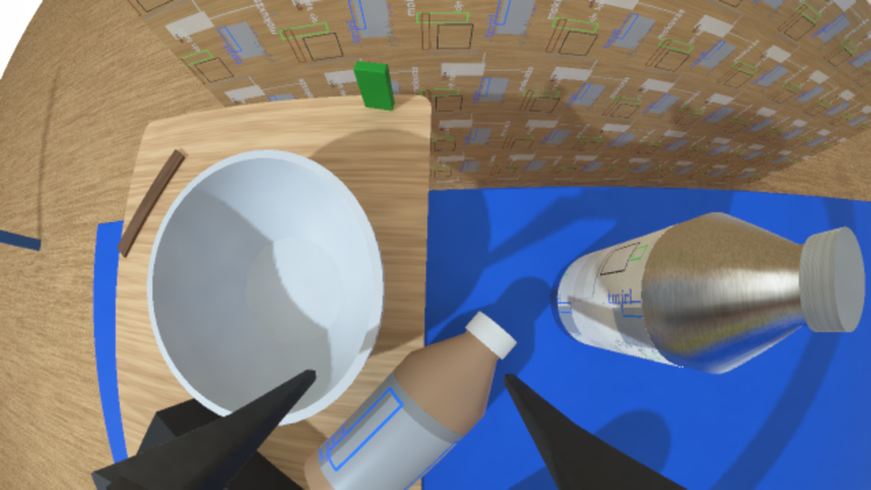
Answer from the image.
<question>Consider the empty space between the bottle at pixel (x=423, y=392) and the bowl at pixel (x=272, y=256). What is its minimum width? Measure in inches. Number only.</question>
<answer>0.7</answer>
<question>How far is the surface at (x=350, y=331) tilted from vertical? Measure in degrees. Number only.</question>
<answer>37</answer>
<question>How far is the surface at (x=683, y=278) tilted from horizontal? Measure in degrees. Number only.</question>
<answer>63</answer>
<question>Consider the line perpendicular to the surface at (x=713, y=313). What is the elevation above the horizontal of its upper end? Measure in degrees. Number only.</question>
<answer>27</answer>
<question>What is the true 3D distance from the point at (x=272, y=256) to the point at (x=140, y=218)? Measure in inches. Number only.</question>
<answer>6.0</answer>
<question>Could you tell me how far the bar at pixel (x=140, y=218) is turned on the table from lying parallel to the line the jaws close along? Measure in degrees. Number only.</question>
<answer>55</answer>
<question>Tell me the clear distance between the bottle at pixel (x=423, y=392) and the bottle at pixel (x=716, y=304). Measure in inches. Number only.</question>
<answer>1.5</answer>
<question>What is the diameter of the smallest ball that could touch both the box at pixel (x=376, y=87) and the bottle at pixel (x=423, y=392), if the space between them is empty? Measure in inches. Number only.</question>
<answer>6.4</answer>
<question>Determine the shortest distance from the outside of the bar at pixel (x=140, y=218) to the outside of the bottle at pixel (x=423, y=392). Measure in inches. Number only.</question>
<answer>9.7</answer>
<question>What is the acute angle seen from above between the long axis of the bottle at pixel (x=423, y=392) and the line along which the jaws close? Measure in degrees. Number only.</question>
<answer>49</answer>
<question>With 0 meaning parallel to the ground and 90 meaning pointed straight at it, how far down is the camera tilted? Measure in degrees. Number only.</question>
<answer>81</answer>
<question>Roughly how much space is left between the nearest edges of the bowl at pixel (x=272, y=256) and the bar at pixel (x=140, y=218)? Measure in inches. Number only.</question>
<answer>3.9</answer>
